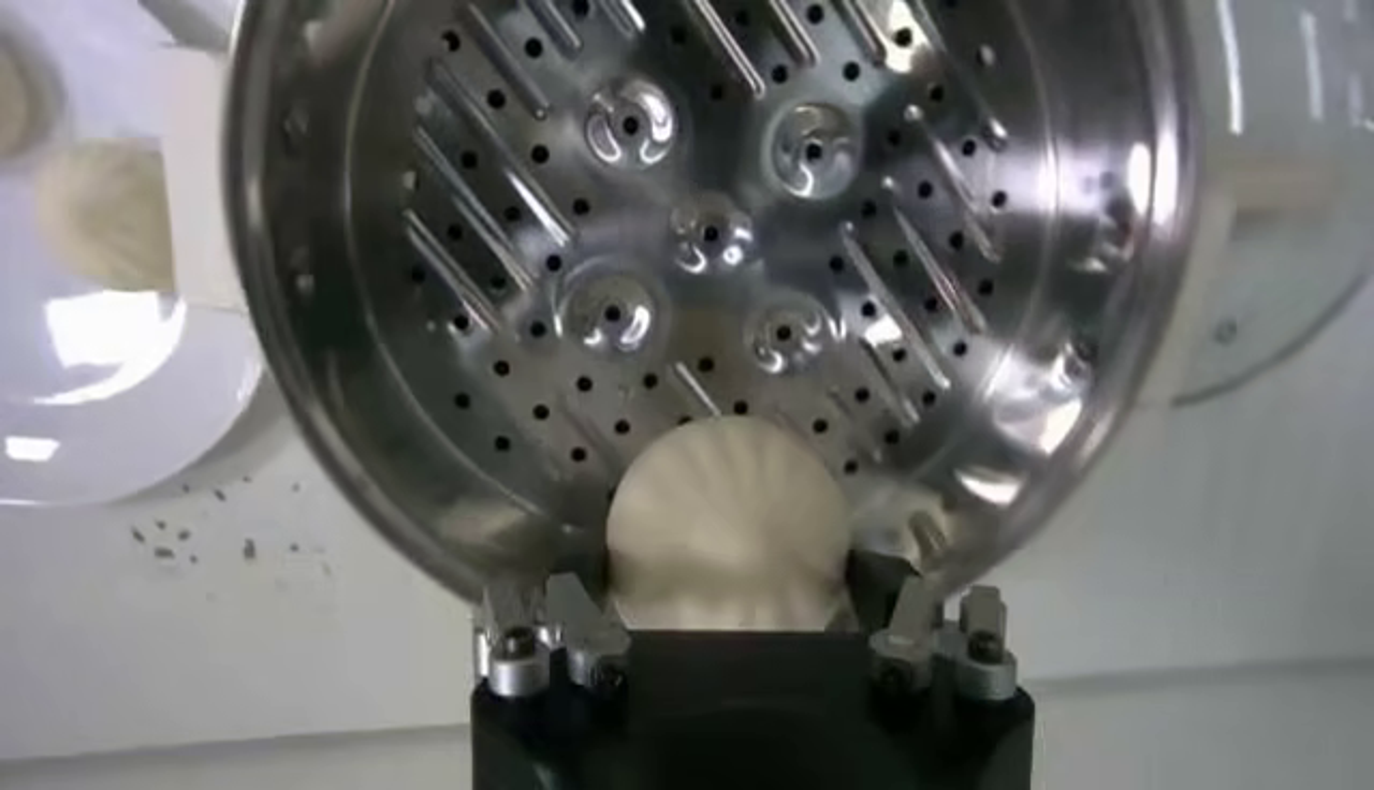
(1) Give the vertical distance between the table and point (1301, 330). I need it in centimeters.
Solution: 0.0cm.
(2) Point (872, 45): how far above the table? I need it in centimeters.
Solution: 14.6cm.
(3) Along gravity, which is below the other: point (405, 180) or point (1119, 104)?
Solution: Point (405, 180).
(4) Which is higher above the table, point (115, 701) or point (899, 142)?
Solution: Point (899, 142).
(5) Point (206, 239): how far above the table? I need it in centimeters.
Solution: 19.6cm.
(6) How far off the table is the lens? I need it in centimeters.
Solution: 43.5cm.
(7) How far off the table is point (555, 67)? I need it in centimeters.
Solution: 14.8cm.
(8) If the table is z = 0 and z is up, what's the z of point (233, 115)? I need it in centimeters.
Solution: 21.7cm.
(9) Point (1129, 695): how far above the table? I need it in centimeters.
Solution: 2.6cm.
